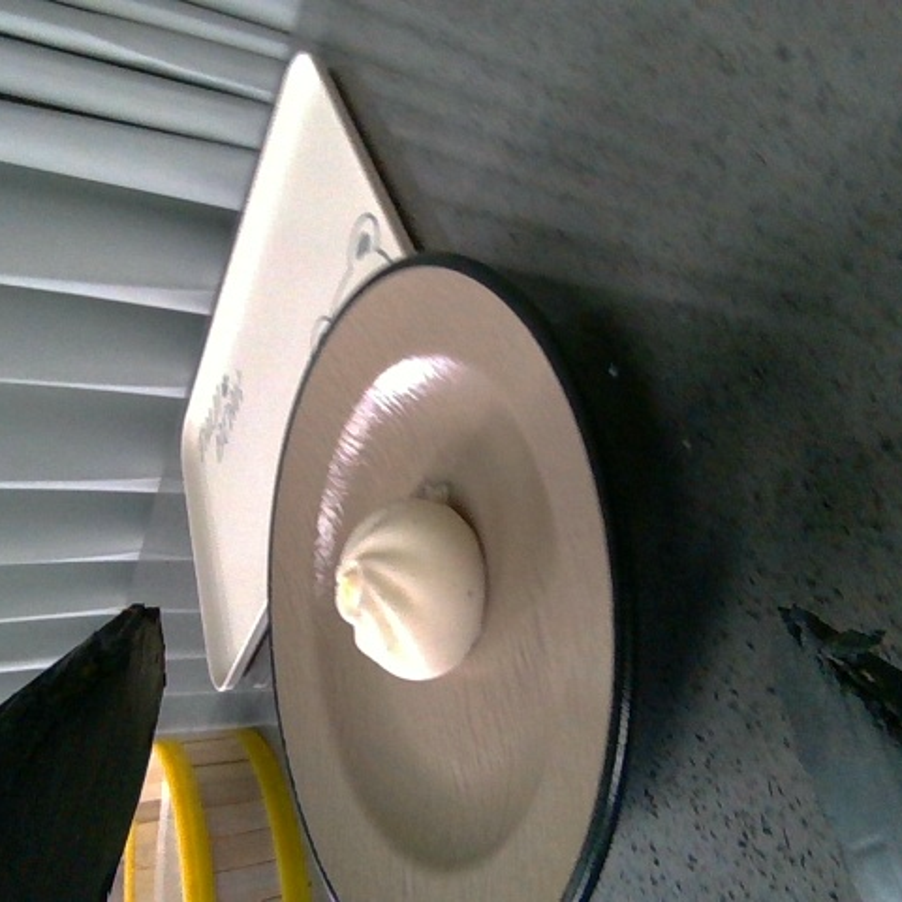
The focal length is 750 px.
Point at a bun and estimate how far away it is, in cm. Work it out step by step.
Pixel: (414, 581)
Opposite edges: (410, 498), (410, 681)
Apparent size = 681 - 498 = 183 px
Physical size ~ 5.8 cm
Depth = focal length * physical size / apparent size = 750 * 5.8 / 183 = 23.8 cm
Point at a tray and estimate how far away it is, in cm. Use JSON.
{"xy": [275, 320], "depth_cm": 50.4}
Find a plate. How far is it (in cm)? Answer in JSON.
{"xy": [512, 790], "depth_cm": 21.3}
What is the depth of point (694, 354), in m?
0.196
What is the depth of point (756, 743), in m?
0.172
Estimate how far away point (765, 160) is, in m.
0.180
